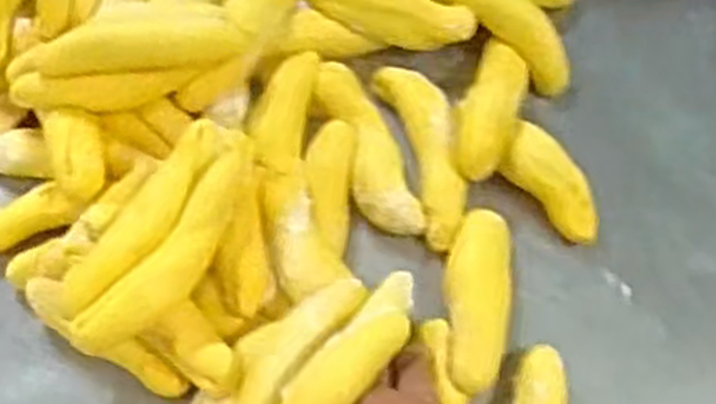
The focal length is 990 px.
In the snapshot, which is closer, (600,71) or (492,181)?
(492,181)

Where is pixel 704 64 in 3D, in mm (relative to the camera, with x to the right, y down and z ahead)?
(250, -99, 743)

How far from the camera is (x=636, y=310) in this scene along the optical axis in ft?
2.142

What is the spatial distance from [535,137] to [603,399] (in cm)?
17.6

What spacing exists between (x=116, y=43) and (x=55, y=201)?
0.367 feet

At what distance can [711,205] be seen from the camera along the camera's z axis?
69.1cm

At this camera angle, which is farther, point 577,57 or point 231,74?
point 577,57

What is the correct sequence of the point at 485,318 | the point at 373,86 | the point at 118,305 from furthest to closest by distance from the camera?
1. the point at 373,86
2. the point at 485,318
3. the point at 118,305

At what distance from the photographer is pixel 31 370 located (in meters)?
0.605

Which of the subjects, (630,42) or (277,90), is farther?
(630,42)

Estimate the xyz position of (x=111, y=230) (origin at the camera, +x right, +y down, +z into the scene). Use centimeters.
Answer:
(-14.5, 1.7, 57.3)

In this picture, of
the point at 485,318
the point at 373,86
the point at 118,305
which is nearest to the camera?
the point at 118,305

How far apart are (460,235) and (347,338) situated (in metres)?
0.127

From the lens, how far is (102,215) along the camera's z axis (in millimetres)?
583

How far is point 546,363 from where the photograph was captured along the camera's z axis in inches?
24.07

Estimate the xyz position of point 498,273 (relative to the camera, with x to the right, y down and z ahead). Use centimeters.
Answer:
(8.8, 4.5, 63.2)

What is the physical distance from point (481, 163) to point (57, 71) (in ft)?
0.934

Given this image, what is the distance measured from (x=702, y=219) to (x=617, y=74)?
0.399 feet

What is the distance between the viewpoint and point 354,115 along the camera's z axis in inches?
26.54

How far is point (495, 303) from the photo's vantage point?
62.3 cm

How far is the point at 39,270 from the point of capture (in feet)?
2.018

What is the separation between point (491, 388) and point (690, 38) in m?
0.320

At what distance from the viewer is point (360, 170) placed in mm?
657
